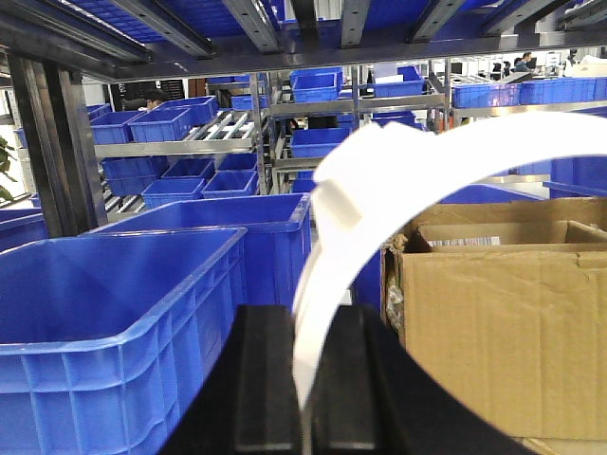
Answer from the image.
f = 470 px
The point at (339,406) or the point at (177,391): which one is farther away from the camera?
The point at (177,391) is more distant.
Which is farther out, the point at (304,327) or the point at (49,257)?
The point at (49,257) is the farther one.
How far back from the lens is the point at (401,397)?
7.5 cm from the camera.
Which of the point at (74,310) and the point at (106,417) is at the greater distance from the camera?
It would be the point at (74,310).
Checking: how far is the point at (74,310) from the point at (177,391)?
Best guess: 36.8 cm.
